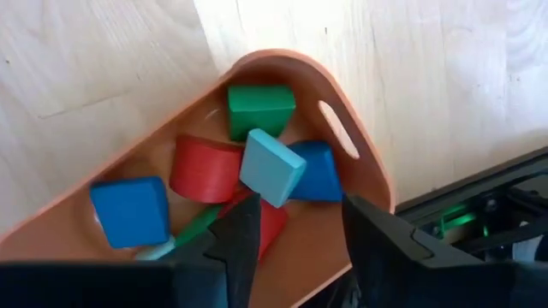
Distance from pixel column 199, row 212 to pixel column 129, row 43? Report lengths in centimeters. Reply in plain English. Pixel column 129, row 43 and pixel column 199, row 212 sit about 9.7 centimetres from each other.
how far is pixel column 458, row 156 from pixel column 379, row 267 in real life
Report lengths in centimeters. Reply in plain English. From pixel column 379, row 267 to pixel column 458, row 156 it is 16.6 centimetres.
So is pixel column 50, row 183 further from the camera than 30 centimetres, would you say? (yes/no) no
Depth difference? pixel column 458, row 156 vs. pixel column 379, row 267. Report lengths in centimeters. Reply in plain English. With pixel column 379, row 267 set to zero depth, pixel column 458, row 156 sits at 12.6 centimetres.
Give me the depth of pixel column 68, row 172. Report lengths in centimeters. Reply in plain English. Measured from the camera, pixel column 68, row 172 is 14.9 centimetres away.
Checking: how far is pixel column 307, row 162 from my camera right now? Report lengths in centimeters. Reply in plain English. The distance from the camera to pixel column 307, row 162 comes out to 14.5 centimetres.
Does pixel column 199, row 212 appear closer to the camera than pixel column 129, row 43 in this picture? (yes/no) no
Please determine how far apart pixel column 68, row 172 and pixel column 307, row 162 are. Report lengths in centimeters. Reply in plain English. The estimated distance from pixel column 307, row 162 to pixel column 68, row 172 is 12.9 centimetres.
